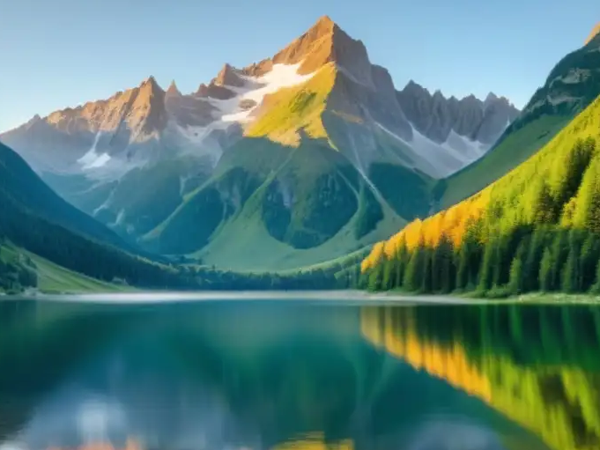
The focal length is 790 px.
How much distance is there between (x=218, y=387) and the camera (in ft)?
180

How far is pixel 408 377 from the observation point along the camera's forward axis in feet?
190

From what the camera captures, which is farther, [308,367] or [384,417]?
[308,367]

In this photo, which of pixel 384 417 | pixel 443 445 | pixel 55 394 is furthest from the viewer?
pixel 55 394

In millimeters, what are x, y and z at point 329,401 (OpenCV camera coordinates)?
(1858, 10978, 48462)

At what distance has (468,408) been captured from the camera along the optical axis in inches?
1737

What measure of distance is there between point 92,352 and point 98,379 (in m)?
20.7

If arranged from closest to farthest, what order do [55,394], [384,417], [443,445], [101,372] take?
[443,445] < [384,417] < [55,394] < [101,372]

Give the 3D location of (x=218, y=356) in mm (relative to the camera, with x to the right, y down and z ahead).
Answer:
(-7776, 12674, 75903)

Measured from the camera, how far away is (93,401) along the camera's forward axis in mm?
49176

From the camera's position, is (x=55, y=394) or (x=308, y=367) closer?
(x=55, y=394)

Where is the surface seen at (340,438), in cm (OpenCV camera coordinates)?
(192, 1019, 3689)

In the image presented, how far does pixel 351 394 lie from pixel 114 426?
53.9ft

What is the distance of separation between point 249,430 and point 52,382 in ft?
76.8

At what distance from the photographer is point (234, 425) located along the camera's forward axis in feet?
134

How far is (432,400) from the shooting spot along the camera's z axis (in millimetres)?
47498

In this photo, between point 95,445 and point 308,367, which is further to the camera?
point 308,367

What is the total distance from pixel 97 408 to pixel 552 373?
31927 millimetres

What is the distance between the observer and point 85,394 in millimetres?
52047

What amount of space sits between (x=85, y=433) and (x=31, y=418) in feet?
17.6

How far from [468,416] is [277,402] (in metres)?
12.5

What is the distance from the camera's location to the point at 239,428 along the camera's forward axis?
4015 cm

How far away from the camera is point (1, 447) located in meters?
35.7
